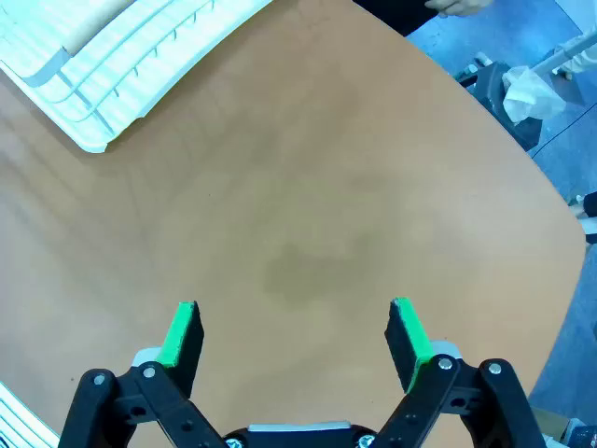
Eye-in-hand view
distance pixel (x=423, y=236) and the table near (x=308, y=234)
Use inches. Digits only.
4.8
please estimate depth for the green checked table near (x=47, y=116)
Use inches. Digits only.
Not in frame
Give the pixel coordinates of a can.
Can not found
